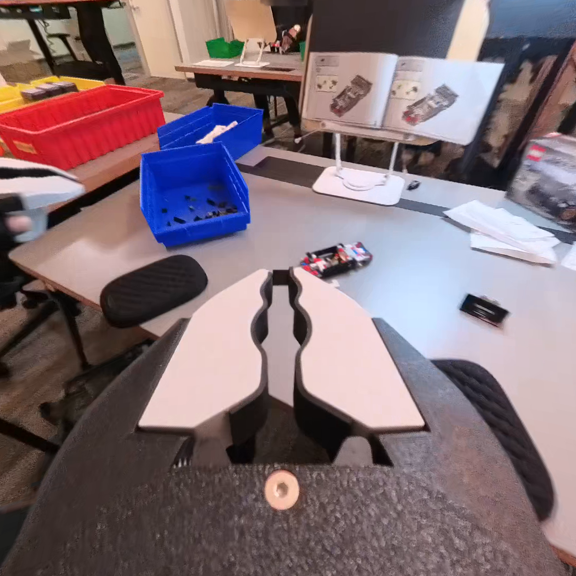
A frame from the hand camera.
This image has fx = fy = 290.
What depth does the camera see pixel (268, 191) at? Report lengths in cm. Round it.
79 centimeters
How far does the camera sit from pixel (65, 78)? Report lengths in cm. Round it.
109 centimeters
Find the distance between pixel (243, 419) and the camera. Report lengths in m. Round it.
0.07 meters
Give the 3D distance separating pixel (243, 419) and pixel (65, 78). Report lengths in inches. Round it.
62 inches
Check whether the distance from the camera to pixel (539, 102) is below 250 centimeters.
Yes
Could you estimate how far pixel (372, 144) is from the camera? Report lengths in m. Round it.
2.82 meters
